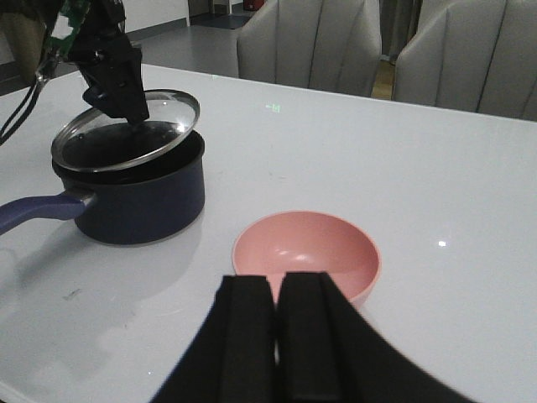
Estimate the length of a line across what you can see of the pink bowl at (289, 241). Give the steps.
True size ≈ 13.3 cm
Edges: (233, 250), (380, 262)
Apparent size = sqrt((380 - 233)^2 + (262 - 250)^2) = 147 px
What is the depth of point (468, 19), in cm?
114.6
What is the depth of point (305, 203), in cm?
54.6
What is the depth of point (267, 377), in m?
0.071
